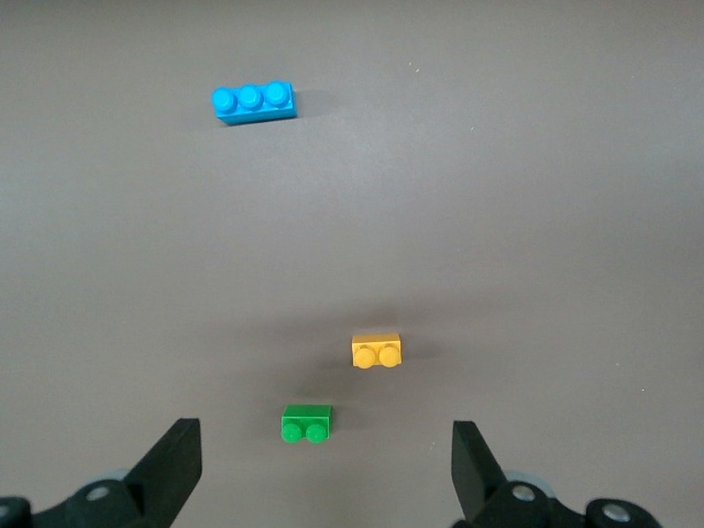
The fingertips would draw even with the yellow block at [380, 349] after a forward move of 0.39 metres.
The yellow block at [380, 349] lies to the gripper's right.
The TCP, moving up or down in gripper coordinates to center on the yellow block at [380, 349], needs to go 0.08 metres down.
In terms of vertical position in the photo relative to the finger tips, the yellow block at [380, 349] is further up.
